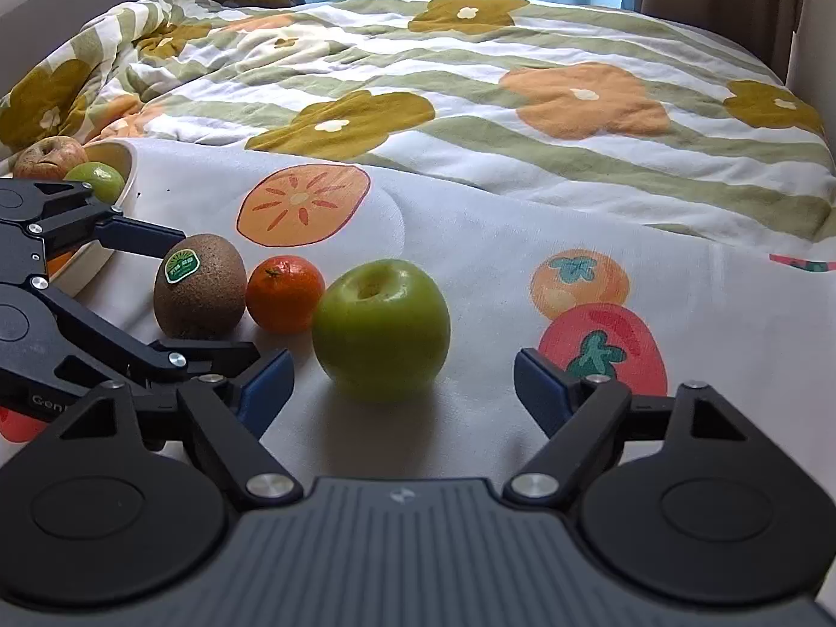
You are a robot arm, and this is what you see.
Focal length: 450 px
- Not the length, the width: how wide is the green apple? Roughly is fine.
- ~45 millimeters
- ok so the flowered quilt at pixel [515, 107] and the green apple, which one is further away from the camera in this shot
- The flowered quilt
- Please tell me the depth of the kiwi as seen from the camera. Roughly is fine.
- ~189 millimeters
